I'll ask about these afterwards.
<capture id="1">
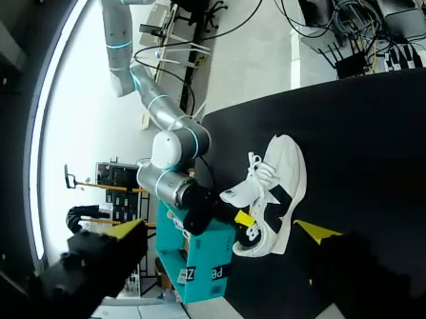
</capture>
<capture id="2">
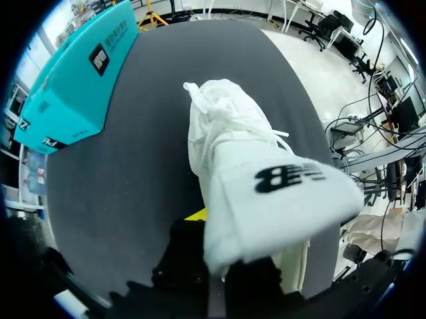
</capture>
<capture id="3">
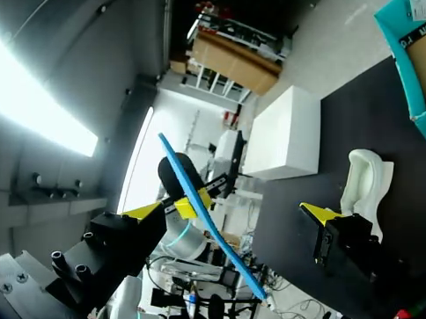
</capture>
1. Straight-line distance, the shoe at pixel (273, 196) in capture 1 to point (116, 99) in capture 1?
Approximately 3.214 meters.
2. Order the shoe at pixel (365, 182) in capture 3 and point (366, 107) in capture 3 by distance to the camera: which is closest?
It looks like the shoe at pixel (365, 182) in capture 3 is nearer.
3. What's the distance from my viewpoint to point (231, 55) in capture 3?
About 3.023 meters.
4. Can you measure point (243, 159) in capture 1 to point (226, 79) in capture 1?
My estimate is 1.994 meters.
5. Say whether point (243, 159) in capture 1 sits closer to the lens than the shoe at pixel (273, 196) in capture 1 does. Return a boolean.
False
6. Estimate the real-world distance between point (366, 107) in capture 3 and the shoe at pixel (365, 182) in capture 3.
About 0.235 meters apart.
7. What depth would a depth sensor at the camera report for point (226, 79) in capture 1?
Roughly 2.351 meters from the viewpoint.
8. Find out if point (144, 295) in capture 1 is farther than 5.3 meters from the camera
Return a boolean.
False
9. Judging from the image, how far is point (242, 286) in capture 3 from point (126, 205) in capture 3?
Roughly 3.992 meters in a straight line.
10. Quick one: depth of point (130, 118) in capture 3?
Point (130, 118) in capture 3 sits about 4.878 meters away.
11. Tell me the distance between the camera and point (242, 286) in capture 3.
Approximately 1.730 meters.
